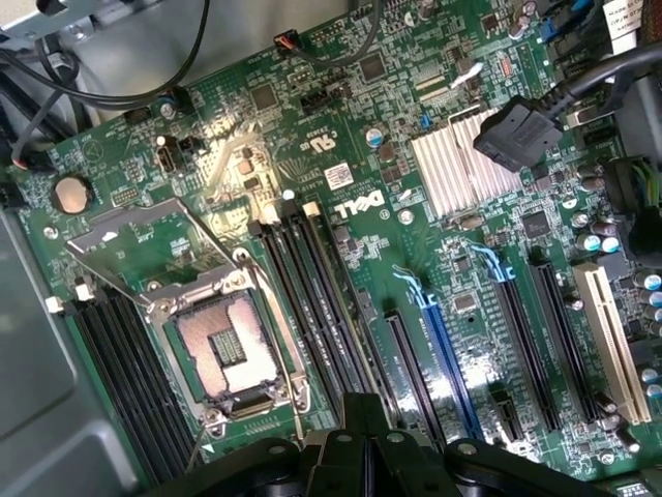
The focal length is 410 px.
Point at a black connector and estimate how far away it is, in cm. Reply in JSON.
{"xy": [515, 135], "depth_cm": 14.4}
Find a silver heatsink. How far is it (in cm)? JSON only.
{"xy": [460, 178], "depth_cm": 20.4}
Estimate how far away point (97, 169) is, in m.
0.23
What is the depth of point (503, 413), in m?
0.22
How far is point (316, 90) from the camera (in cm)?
21.3
